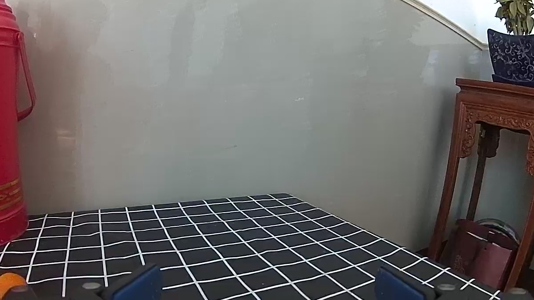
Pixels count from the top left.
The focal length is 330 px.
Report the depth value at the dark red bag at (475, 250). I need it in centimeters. approx. 77.1 centimeters
